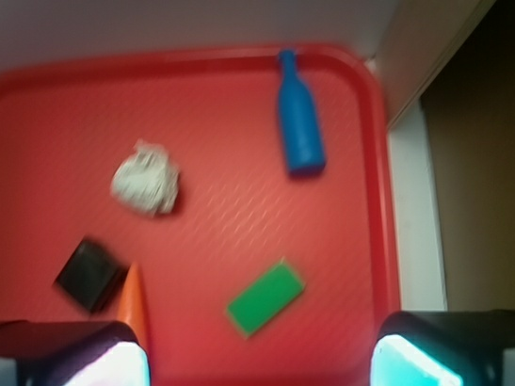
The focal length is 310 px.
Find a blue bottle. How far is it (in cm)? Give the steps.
Location: (304, 151)
Opposite edges: (280, 115), (314, 109)
Span in pixels = √((314 - 280)² + (115 - 109)²) = 35 px
True span ≈ 2.8 cm
Depth = focal length · true span / span in pixels = 310 · 2.8 / 35 = 24.8 cm
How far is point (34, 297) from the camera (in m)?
0.267
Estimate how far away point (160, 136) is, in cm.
28.0
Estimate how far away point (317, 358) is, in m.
0.248
